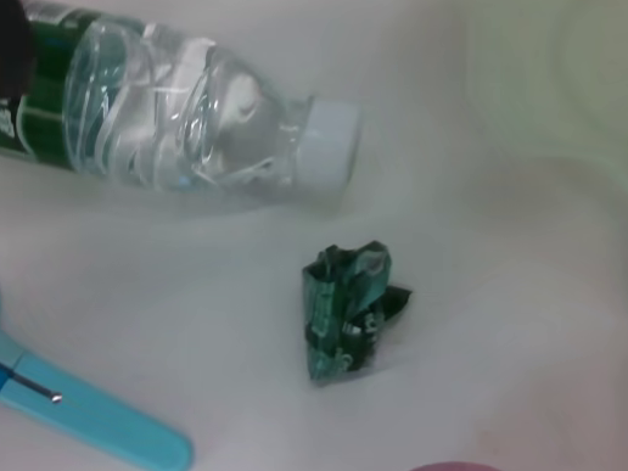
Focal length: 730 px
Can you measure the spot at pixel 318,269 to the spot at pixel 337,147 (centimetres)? Estimated: 4.3 centimeters.
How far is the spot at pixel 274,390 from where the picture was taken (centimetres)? Its depth is about 25.5 centimeters.
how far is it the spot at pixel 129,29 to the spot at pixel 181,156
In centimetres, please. roughly 4.8 centimeters
